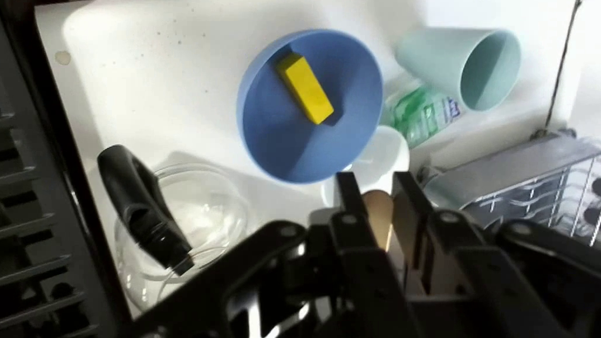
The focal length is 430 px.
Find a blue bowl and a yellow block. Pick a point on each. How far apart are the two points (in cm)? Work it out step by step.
Blue bowl: at (301, 149), depth: about 50.9 cm
Yellow block: at (293, 67), depth: about 46.6 cm
Gap in the image plane: about 8.9 cm
Depth gap = 50.9 - 46.6 = 4.3 cm
Distance = sqrt(gap in the image plane^2 + depth gap^2) = sqrt(8.9^2 + 4.3^2) = 9.9 cm
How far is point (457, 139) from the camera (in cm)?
66.4
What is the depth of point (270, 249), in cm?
11.2
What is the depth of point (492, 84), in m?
0.478
